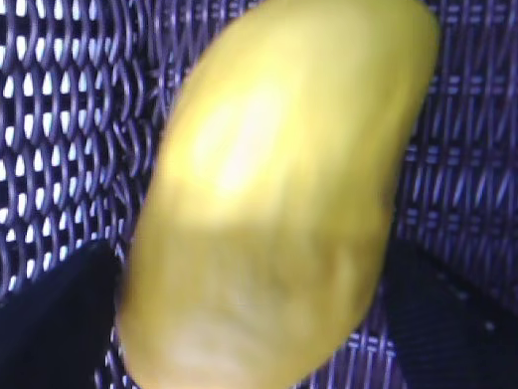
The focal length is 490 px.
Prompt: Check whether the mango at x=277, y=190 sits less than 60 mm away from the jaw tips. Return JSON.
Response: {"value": true}

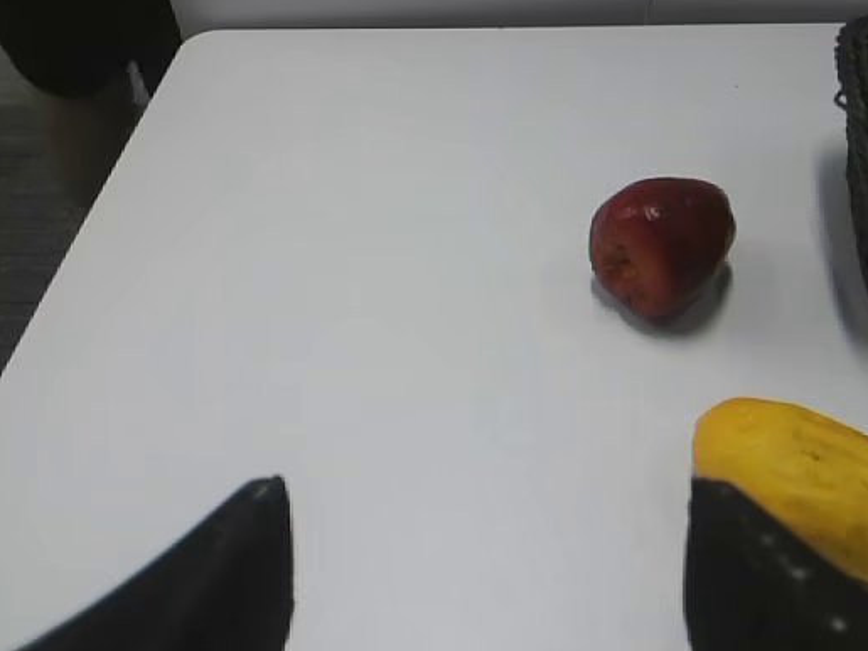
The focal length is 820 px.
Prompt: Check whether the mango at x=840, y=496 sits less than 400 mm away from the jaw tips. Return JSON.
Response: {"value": true}

